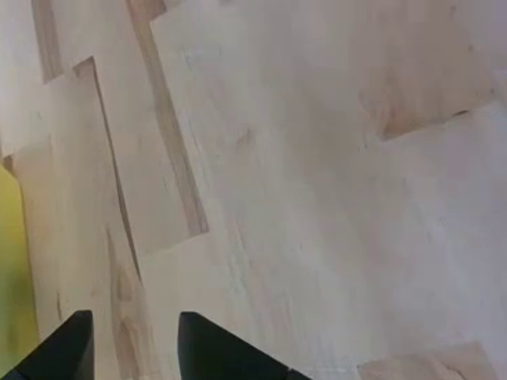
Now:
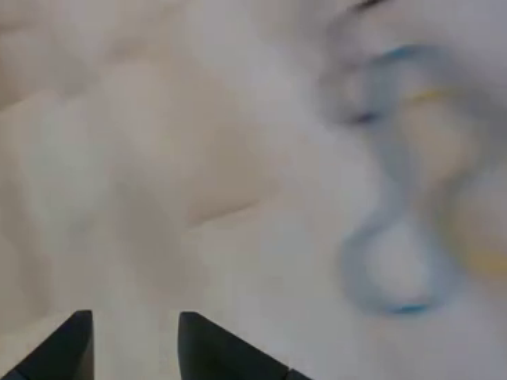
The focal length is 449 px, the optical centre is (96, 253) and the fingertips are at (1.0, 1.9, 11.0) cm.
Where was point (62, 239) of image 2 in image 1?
[220, 155]
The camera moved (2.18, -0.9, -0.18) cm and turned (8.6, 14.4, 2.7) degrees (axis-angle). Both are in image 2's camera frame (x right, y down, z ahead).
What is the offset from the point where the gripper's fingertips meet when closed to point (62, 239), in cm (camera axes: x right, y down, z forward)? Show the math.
Same point in image 1: (220, 155)
Lens distortion: small
Without the rotation = (220, 155) rotated by (-8.6, -14.4, -2.7) degrees = (100, 224)
Shift in x = 100 - 62 = 38 px
Pixels from centre = 100 - 96 = 4 px
Depth = (focal length * move right - pixels from centre * move ahead) / shift = (449 * 2.18 - 4 * (-0.18)) / 38 = (978.82 - (-0.72)) / 38 = 979.54 / 38 = 25.8 cm
Right of the camera = (x - centre x) * depth / focal length = (62 - 96) * 25.8 / 449 = -2.0 cm
Down from the camera = (y - centre y) * depth / focal length = (239 - 253) * 25.8 / 449 = -0.8 cm
From the fingertips = (right, down, depth) - fingertips = (-2.0, -0.8, 25.8) - (1.0, 1.9, 11.0) = (-3.0, -2.7, 14.8) cm
If I closed now, would that point be between the fingertips? no
